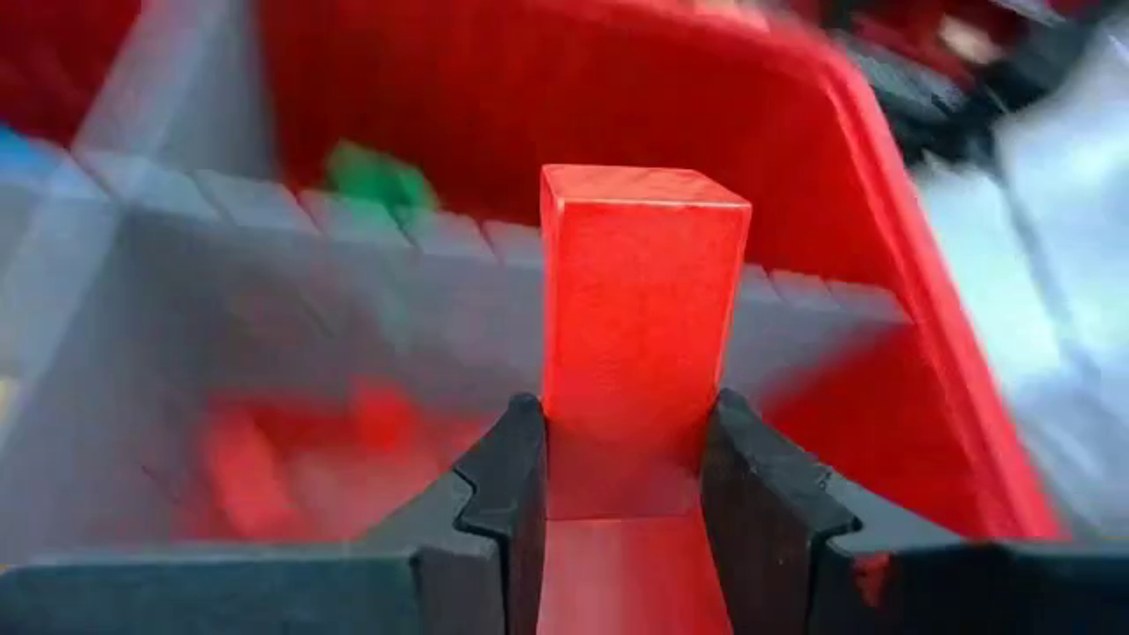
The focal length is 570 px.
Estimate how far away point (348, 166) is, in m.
0.397
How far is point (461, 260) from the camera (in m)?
0.223
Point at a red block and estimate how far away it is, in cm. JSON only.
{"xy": [644, 228], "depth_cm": 8.6}
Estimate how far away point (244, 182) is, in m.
0.316
